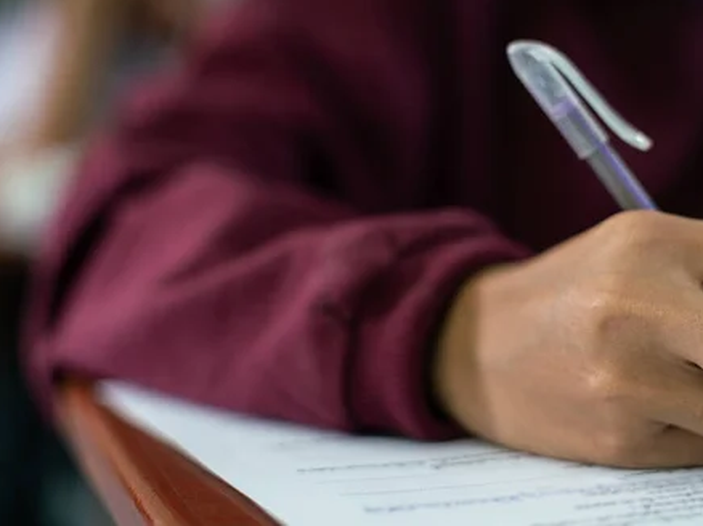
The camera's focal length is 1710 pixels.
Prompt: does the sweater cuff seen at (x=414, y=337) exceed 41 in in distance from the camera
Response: No

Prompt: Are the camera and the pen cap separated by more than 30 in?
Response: No

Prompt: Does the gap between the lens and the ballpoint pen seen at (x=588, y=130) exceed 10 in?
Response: Yes

